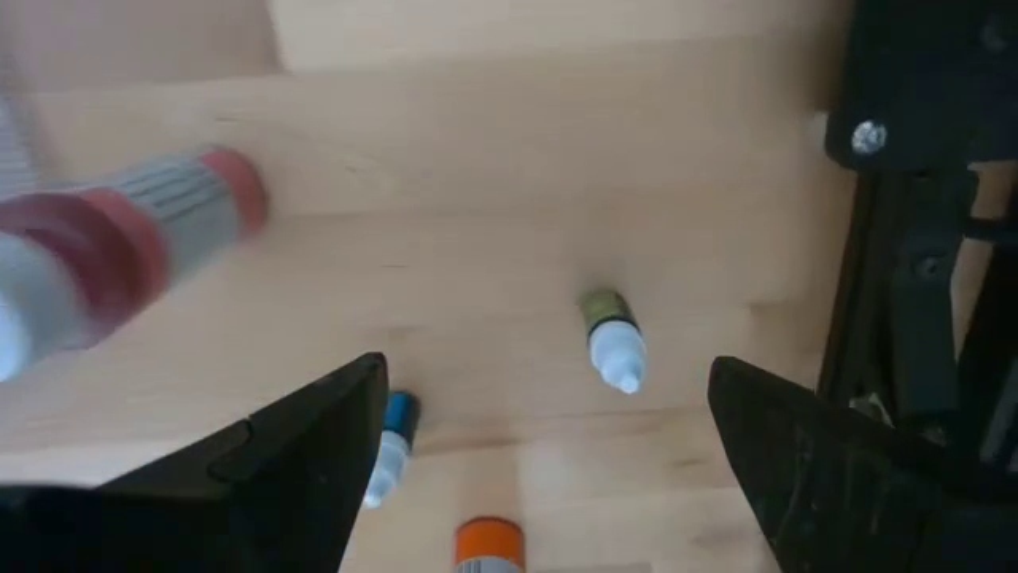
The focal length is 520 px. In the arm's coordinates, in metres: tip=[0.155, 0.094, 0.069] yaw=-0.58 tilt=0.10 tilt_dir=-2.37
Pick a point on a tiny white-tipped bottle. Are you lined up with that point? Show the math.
Tiny white-tipped bottle: pixel (613, 338)
Where the gripper would land: (542, 234)
Error right in the picture ≈ 0.021 m
Error up in the picture ≈ -0.021 m
Picture right, in the arm's axes = (cos(yaw), sin(yaw)) = (cos(-0.58), sin(-0.58)) = (0.836, -0.548)
Picture up, in the arm's axes = (-sin(yaw), cos(yaw)) = (0.548, 0.836)
Move = error right × picture right + error up × picture up = 0.021 × (0.836, -0.548) + (-0.021) × (0.548, 0.836) = (0.006, -0.029) m
New position = tip + move = (0.155, 0.094) + (0.006, -0.029) = (0.161, 0.065) m
Length of the move = √(0.006² + (-0.029)²) = 0.030 m
Lined up (within 0.02 m)? 0.030 ≥ 0.02, so no
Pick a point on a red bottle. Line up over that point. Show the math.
Red bottle: pixel (110, 261)
Where the gripper would land: (542, 234)
Error right in the picture ≈ -0.098 m
Error up in the picture ≈ 0.020 m (measured in the arm's xy plane; from this camera angle, the point appears below the landing spot)
Picture right, in the arm's axes = (cos(yaw), sin(yaw)) = (cos(-0.58), sin(-0.58)) = (0.836, -0.548)
Picture up, in the arm's axes = (-sin(yaw), cos(yaw)) = (0.548, 0.836)
Move = error right × picture right + error up × picture up = -0.098 × (0.836, -0.548) + 0.020 × (0.548, 0.836) = (-0.071, 0.070) m
New position = tip + move = (0.155, 0.094) + (-0.071, 0.070) = (0.084, 0.164) m
Length of the move = √((-0.071)² + 0.070²) = 0.100 m
Lined up before moving (within 0.02 m)? 0.100 ≥ 0.02, so no
